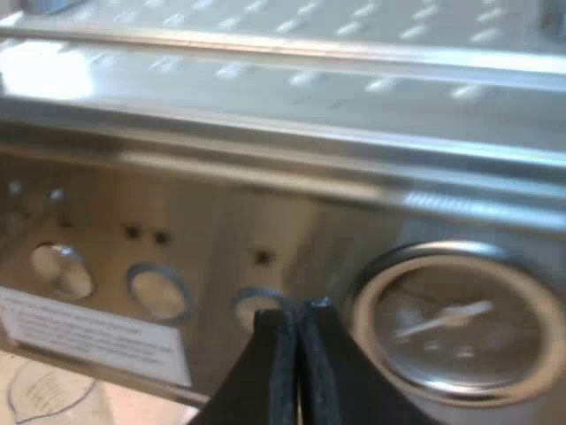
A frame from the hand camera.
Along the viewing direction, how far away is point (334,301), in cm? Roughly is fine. 13
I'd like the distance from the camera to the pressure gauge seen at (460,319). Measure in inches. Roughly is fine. 5
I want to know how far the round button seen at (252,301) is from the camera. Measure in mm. 134
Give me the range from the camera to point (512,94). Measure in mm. 113
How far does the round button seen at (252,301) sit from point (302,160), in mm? 43
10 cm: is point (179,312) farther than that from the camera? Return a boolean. true
